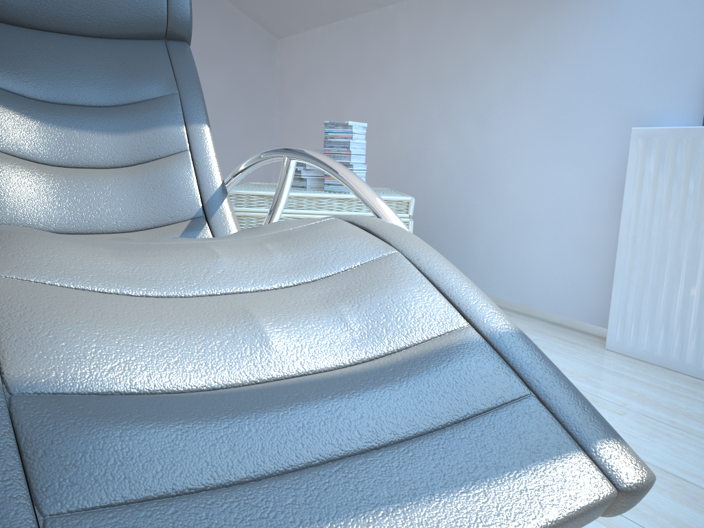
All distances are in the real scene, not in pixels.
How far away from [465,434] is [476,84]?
2532 mm

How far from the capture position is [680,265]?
1.99 metres

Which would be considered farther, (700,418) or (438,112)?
(438,112)

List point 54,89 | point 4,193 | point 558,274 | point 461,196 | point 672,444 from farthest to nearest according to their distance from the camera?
point 461,196 → point 558,274 → point 54,89 → point 672,444 → point 4,193

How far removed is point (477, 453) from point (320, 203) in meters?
1.84

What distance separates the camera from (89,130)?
5.14 ft

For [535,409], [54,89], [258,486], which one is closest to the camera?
[258,486]

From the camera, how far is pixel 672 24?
6.89 feet

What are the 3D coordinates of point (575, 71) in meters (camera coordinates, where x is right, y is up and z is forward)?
(0.89, 0.77, 2.43)

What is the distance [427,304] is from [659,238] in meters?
1.58

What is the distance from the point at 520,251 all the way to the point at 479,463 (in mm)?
2236

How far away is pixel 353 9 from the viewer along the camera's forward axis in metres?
3.64

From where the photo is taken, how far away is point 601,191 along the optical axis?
2363 millimetres

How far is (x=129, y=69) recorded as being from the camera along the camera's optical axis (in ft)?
5.64

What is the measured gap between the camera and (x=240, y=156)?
4563mm

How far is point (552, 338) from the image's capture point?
2355 millimetres

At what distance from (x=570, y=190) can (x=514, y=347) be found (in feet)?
6.28

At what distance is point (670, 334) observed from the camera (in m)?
2.04

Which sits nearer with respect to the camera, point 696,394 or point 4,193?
point 4,193

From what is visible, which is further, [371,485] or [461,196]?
[461,196]

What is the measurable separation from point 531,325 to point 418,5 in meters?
1.79

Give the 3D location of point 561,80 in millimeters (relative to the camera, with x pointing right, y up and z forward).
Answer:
(854, 747, 2487)

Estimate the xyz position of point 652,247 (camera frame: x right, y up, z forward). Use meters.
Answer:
(1.02, 0.06, 2.07)
